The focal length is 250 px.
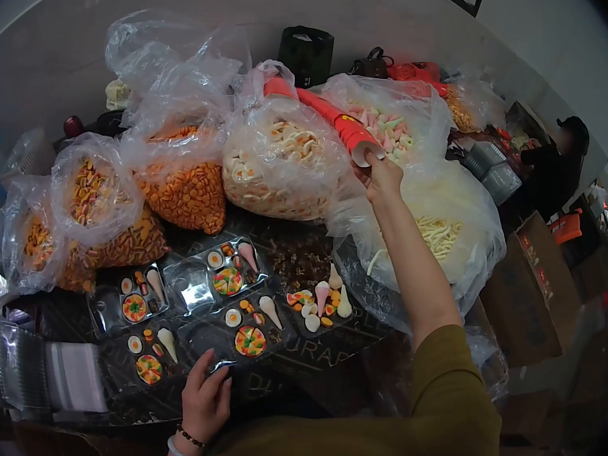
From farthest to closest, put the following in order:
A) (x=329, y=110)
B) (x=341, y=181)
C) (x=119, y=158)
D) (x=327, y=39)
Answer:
(x=327, y=39), (x=341, y=181), (x=329, y=110), (x=119, y=158)

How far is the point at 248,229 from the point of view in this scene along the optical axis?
0.536 metres

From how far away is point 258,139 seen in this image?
1.325 feet

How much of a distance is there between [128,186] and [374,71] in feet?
3.600

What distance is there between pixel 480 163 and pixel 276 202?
81.6cm

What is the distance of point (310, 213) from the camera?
1.786ft

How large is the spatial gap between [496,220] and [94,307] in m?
1.015

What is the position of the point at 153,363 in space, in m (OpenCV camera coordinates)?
(-0.272, 0.249, 0.336)

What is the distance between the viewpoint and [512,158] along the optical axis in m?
0.950

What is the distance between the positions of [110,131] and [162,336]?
1.908 ft

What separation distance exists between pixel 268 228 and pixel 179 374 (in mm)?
363

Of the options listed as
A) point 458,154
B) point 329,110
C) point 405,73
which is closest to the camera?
point 329,110

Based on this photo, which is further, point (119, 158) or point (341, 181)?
point (341, 181)

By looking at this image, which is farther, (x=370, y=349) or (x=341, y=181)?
(x=370, y=349)

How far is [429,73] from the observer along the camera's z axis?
969 mm

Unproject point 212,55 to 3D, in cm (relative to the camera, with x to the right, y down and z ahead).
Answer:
(-24.0, -46.5, 50.4)

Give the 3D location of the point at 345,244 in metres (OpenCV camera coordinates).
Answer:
(0.091, 0.037, 0.537)

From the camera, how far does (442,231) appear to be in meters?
0.504

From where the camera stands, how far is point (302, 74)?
739 mm

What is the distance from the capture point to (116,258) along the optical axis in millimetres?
372

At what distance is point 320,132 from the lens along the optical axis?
0.475 meters

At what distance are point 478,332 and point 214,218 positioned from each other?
97.5cm

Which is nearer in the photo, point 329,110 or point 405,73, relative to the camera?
point 329,110
